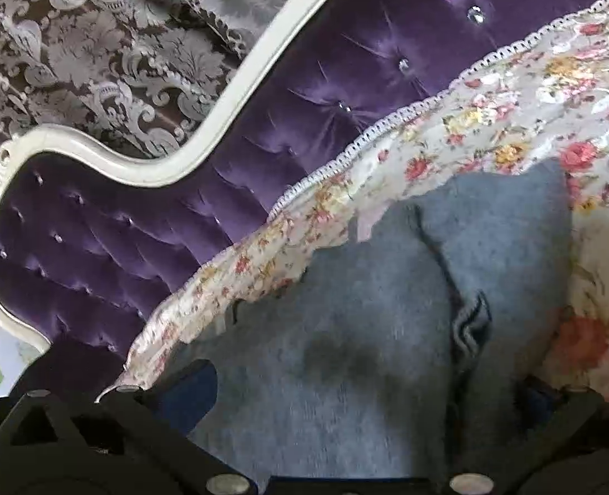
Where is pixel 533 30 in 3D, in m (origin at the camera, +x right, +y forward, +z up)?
(0.212, 0.314, 0.214)

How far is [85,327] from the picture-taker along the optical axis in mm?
761

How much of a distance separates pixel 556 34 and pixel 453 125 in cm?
12.0

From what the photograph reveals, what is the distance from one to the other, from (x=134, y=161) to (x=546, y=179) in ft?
2.203

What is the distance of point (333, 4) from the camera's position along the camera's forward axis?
39.1 centimetres

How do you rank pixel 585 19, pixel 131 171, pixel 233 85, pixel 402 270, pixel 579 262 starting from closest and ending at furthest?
pixel 579 262 < pixel 402 270 < pixel 585 19 < pixel 233 85 < pixel 131 171

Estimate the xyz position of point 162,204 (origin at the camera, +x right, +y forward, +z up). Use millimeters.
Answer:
(-238, 665, 73)

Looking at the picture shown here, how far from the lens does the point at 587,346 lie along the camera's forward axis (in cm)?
10.5

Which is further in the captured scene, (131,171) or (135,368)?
(131,171)

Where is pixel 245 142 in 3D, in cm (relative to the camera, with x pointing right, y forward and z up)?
(-7.9, 53.2, 13.8)

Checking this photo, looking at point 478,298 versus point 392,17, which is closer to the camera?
point 478,298

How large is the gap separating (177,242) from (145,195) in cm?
10.1

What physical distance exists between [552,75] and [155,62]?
583mm

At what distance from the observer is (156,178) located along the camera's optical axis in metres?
0.662

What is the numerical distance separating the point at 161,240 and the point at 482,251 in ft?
2.053

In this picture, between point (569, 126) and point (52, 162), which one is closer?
point (569, 126)

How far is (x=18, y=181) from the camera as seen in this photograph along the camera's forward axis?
2.366 feet

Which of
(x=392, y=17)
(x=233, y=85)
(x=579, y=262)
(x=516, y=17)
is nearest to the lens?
(x=579, y=262)

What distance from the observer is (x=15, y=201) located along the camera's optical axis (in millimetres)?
723

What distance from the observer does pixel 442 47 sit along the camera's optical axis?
0.363 metres

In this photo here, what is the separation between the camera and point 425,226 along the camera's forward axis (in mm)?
196

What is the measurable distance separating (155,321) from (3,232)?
0.462 meters

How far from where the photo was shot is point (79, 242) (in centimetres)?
72.3
